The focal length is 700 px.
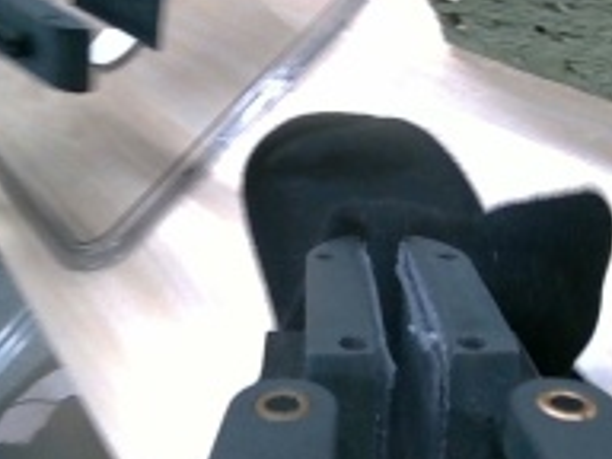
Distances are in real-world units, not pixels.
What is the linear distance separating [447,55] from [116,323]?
16.9cm

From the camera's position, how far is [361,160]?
0.246m

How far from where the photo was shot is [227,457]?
61 mm

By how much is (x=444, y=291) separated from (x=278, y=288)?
14.5 cm

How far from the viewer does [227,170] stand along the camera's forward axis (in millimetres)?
299

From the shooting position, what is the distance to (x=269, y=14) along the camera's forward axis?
0.353 m

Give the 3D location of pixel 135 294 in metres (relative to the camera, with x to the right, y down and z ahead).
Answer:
(-0.069, 0.027, 0.283)

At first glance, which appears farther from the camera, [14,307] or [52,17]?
[14,307]

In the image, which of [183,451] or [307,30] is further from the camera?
[307,30]

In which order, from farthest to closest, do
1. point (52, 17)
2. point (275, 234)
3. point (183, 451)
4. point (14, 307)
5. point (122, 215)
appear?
point (14, 307)
point (122, 215)
point (275, 234)
point (183, 451)
point (52, 17)

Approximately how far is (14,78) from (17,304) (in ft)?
3.545

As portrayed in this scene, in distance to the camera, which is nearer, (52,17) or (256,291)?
(52,17)

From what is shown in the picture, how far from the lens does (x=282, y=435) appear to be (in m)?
0.064

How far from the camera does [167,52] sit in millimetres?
385

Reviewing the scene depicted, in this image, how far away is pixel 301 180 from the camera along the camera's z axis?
0.254 m

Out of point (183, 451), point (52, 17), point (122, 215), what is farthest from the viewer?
point (122, 215)

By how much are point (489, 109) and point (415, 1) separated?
82 millimetres

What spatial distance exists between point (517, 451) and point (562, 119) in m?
0.182

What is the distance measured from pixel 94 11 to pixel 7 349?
1276 millimetres

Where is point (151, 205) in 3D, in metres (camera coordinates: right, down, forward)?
(-0.068, -0.010, 0.306)

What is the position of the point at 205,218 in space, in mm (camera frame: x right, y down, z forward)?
(-41, -4, 288)

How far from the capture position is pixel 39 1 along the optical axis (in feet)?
0.680

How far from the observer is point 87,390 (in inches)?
10.39
